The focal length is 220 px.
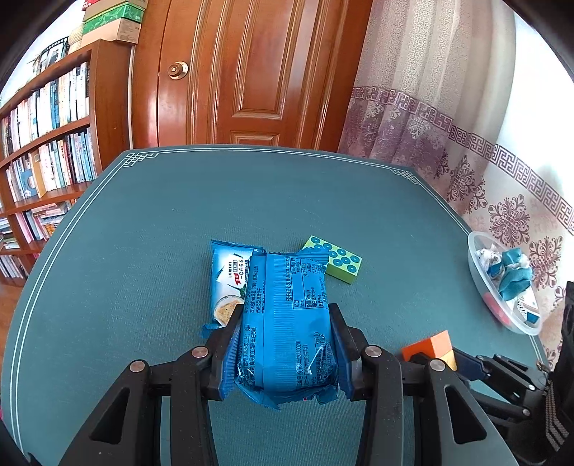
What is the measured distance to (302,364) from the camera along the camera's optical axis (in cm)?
8.6

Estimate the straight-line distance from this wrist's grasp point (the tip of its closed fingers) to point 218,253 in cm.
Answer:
8.8

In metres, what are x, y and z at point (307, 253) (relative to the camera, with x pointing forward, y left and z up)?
(0.139, -0.012, -0.001)

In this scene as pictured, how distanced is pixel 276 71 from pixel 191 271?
0.772m

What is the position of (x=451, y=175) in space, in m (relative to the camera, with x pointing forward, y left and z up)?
(0.490, -0.475, 0.223)

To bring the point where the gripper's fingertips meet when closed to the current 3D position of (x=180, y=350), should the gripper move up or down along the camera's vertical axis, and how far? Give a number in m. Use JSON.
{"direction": "down", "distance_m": 0.040}

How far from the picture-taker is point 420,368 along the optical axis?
6.7 centimetres

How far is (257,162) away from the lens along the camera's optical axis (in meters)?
0.383

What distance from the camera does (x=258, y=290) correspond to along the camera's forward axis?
11.3 centimetres

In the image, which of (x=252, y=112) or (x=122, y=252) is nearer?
(x=122, y=252)

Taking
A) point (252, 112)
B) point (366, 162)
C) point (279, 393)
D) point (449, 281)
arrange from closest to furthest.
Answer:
point (279, 393)
point (449, 281)
point (366, 162)
point (252, 112)

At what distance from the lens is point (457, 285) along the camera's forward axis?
0.240m

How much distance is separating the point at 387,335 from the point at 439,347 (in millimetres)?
56

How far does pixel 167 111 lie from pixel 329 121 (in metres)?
0.626

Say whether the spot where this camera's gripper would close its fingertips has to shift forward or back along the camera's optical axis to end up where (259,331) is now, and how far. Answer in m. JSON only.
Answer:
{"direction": "back", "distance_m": 0.035}

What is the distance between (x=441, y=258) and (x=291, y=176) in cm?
27.8

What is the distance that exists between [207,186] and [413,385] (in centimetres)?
32.5

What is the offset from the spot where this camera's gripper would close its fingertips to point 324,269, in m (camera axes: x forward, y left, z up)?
(0.001, -0.021, 0.024)

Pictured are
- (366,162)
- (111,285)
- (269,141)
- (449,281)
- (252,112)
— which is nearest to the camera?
(111,285)

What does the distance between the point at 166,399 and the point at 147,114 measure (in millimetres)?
895

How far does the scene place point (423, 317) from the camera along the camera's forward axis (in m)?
0.197

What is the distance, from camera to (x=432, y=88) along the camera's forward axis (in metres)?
0.358

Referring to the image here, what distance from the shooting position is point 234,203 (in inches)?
11.06

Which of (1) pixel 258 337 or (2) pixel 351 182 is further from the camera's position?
(2) pixel 351 182

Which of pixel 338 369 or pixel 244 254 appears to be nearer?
pixel 338 369

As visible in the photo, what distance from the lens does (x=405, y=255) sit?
0.266 m

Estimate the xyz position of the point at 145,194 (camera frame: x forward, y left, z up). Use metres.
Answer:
(0.268, 0.211, 0.084)
